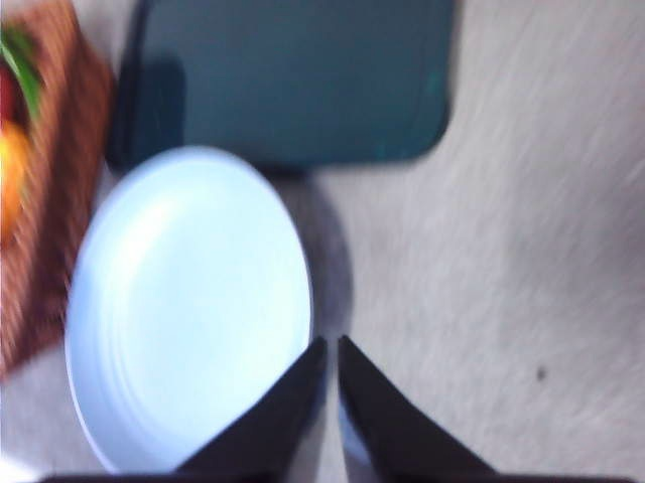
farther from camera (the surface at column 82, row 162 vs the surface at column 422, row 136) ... the surface at column 82, row 162
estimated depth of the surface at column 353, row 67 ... 9.9 inches
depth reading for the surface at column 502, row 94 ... 8.3 inches
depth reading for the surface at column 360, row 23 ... 9.9 inches
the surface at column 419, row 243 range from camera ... 8.7 inches
